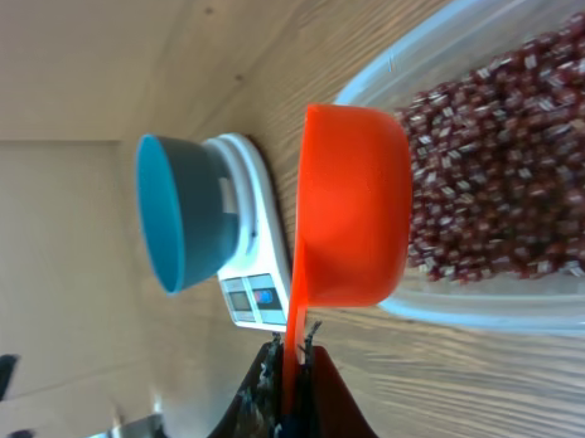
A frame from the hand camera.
Q: hey which is further back, the spot at pixel [98, 414] or the spot at pixel [378, 19]
A: The farther one is the spot at pixel [98, 414].
Q: Which has the larger depth value, the spot at pixel [414, 34] or the spot at pixel [25, 205]?
A: Probably the spot at pixel [25, 205].
Q: Seen from the camera, which is farther off, the spot at pixel [275, 213] or the spot at pixel [6, 24]?
A: It's the spot at pixel [6, 24].
Q: does the spot at pixel [52, 405] sit further than 20 inches away from the lens
A: Yes.
